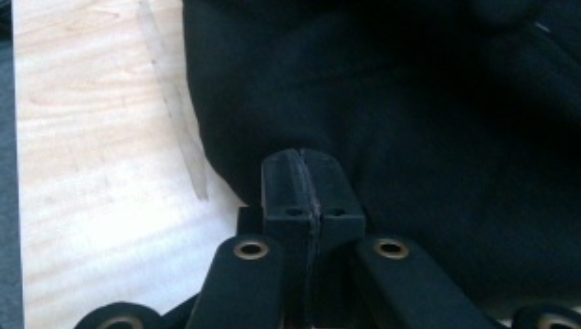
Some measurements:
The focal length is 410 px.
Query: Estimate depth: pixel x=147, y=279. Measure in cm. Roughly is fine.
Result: I'd estimate 16 cm.
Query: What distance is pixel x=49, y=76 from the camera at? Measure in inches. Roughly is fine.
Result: About 8 in from the camera.
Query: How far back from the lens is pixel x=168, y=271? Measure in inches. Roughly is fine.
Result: Its depth is about 6 in.
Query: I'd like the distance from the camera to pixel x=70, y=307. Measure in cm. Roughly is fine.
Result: Maybe 15 cm.
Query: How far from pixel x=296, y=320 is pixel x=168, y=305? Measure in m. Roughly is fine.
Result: I get 0.08 m.
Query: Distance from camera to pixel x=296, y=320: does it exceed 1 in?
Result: yes
